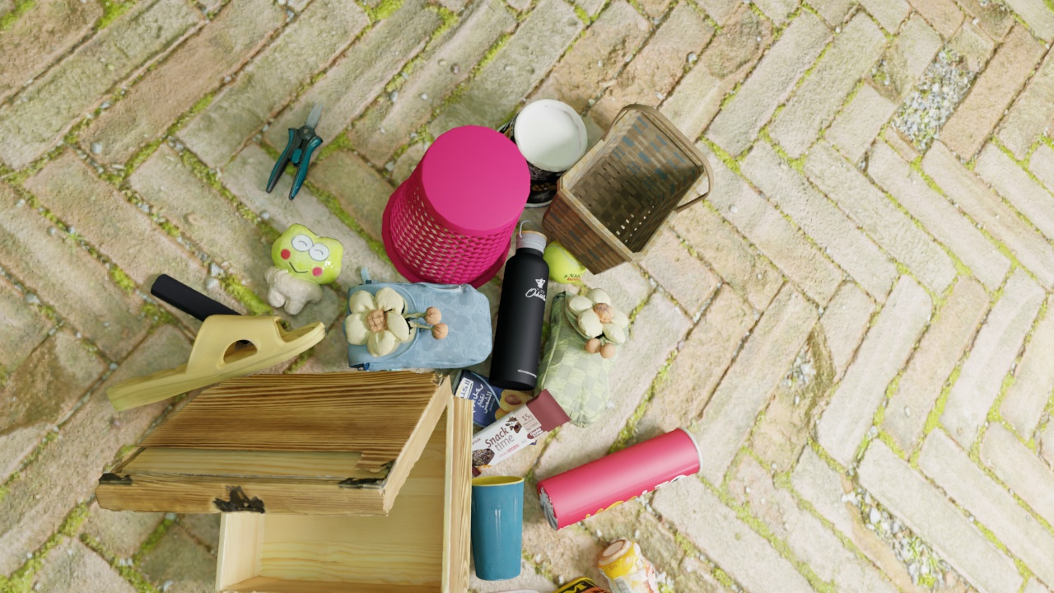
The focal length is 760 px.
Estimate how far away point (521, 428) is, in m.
0.980
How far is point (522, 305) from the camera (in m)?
0.982
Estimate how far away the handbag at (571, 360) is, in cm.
101.6
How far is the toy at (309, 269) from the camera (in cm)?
98.8
